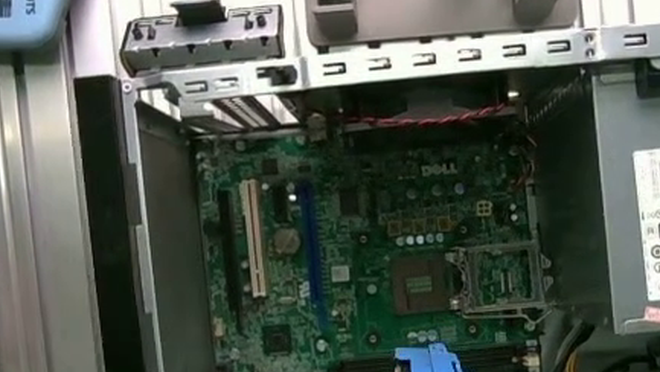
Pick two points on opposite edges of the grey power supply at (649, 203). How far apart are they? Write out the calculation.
Physical span: about 11.8 cm
Opposite edges: (641, 97), (659, 327)
Span in pixels = sqrt((659 - 641)^2 + (327 - 97)^2) = 231 px
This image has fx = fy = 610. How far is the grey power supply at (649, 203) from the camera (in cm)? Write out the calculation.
Distance = focal length * physical span / span in pixels = 610 * 11.8 / 231 = 31.2 cm
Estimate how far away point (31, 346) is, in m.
0.473
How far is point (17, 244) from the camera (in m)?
0.470
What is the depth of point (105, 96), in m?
0.293
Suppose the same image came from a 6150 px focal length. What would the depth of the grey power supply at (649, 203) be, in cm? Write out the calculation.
Distance = focal length * physical span / span in pixels = 6150 * 11.8 / 231 = 314.2 cm
